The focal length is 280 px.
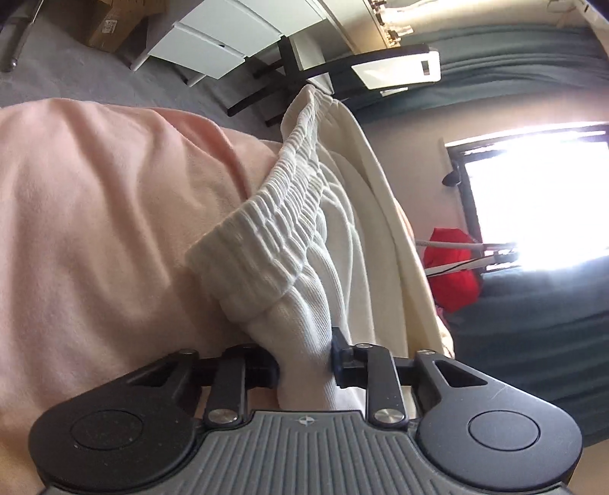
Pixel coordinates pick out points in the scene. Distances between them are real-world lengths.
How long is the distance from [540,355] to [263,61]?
2450 mm

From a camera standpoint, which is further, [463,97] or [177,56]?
[463,97]

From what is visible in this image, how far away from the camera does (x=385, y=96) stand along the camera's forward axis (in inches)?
57.58

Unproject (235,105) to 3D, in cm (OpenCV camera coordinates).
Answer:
(-33.2, -72.4, 111.4)

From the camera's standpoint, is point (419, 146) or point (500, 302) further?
point (419, 146)

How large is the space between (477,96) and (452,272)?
1.088 metres

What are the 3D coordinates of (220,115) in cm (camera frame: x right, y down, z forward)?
(-39.2, -66.6, 109.6)

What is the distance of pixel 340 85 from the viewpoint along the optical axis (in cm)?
128.8

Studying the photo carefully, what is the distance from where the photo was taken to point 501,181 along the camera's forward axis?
4.757 feet

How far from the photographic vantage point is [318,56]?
1.124m

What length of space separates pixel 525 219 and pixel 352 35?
1453 mm

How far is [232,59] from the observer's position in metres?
0.820

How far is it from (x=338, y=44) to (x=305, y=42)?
32.4 cm

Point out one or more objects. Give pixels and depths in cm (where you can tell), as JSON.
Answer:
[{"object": "red bag", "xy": [458, 289], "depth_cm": 122.1}, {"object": "pink bed sheet", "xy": [95, 228]}, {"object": "bright window", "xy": [540, 198]}, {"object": "dark chair", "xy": [335, 72]}, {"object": "white dresser", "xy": [236, 34], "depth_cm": 68.6}, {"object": "ribbed elastic waistband", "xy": [281, 213]}]

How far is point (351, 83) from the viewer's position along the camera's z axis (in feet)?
4.095

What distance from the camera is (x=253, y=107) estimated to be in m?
1.327

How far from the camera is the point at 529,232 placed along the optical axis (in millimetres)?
1370

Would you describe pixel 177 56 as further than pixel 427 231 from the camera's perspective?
No
